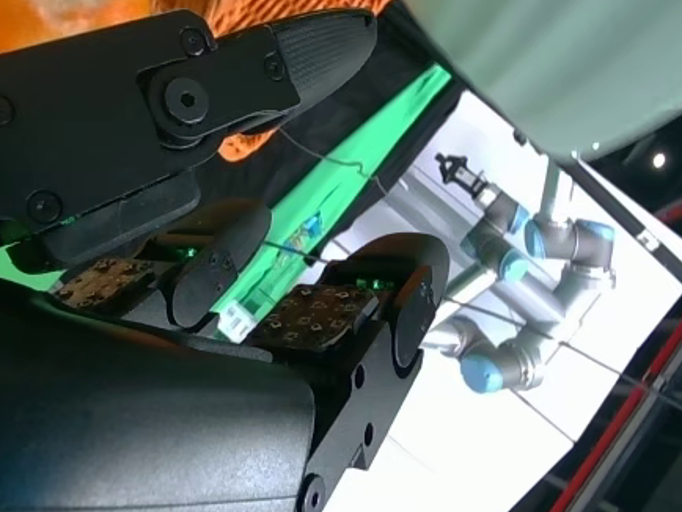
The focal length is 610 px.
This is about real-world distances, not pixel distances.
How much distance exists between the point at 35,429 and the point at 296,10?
0.351 meters

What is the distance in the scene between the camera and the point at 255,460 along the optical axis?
0.071 meters

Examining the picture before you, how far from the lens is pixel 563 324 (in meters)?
1.426

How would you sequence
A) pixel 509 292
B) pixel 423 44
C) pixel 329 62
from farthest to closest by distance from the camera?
1. pixel 509 292
2. pixel 423 44
3. pixel 329 62

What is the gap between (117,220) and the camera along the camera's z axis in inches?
3.42

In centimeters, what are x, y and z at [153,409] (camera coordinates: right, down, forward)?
(-1.9, 1.5, 6.1)

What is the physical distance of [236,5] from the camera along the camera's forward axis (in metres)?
0.212

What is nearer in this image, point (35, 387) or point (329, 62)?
point (35, 387)

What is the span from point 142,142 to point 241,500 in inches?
1.88

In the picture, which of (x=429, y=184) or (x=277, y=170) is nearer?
(x=277, y=170)

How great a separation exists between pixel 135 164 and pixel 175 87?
1.2cm

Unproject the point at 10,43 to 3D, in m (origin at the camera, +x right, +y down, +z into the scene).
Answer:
(-0.084, -0.054, 0.149)

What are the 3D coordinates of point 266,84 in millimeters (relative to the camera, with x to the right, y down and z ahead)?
(-12, -27, 94)

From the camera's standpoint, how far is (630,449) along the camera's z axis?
2511 mm

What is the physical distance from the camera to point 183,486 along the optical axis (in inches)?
2.54

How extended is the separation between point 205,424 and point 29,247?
37 mm

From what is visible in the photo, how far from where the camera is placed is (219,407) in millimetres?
68

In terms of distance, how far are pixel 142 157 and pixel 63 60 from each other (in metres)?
0.016

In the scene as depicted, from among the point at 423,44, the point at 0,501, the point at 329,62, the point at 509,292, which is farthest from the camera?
the point at 509,292

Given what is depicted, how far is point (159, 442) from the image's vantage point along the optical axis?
6.2 cm

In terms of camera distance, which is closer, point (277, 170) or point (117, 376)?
point (117, 376)

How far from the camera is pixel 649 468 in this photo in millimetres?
2428
